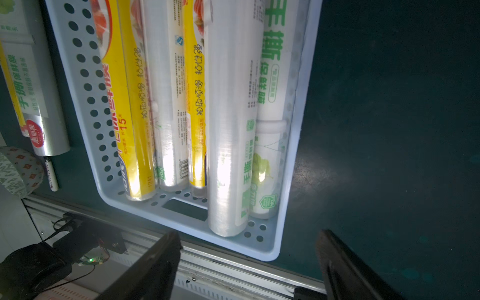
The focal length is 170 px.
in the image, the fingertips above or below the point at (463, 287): Above
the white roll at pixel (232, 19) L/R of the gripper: Left
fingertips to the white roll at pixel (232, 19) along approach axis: 3.1 inches
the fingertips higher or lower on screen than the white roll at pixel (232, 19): Lower
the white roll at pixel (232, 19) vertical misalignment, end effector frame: Up: 4.3 inches
